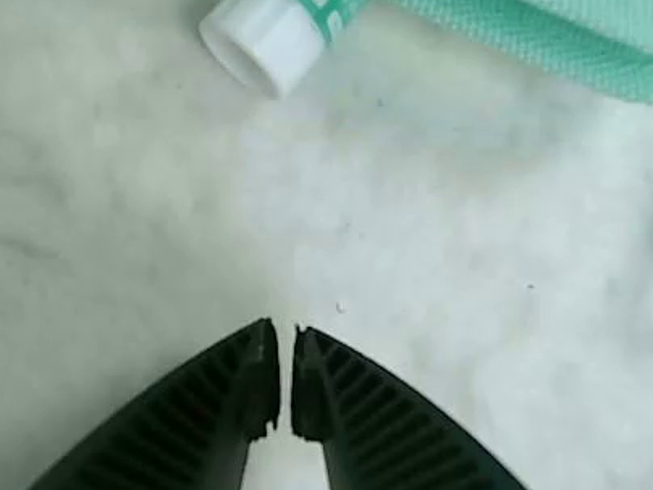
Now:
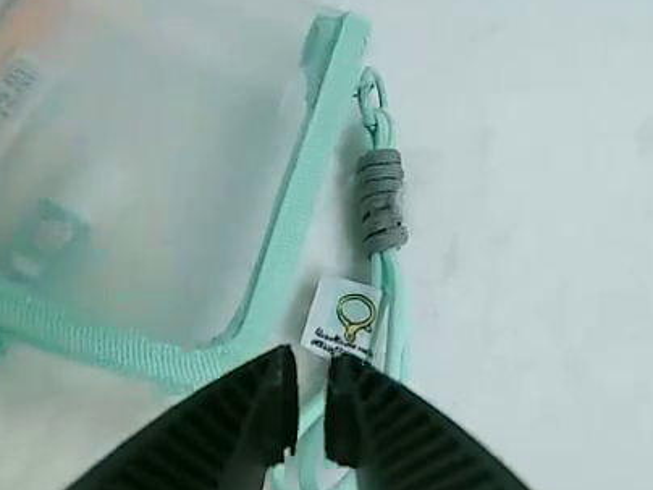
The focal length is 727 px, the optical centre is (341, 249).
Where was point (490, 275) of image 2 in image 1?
out of view
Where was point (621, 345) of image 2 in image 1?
out of view
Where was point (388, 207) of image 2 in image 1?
out of view
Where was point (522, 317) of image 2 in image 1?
out of view
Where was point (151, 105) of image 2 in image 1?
out of view
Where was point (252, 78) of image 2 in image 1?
out of view
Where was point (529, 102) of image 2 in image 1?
out of view
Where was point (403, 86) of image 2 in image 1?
out of view
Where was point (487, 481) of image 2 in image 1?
on the gripper
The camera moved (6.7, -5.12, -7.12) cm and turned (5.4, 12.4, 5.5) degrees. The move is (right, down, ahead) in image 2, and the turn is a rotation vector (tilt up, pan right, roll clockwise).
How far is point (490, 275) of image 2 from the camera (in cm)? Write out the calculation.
Match in image 1: out of view, so can't triangulate
Depth ≈ 27.6 cm
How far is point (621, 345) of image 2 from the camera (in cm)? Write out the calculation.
Match in image 1: out of view, so can't triangulate
Depth ≈ 28.7 cm
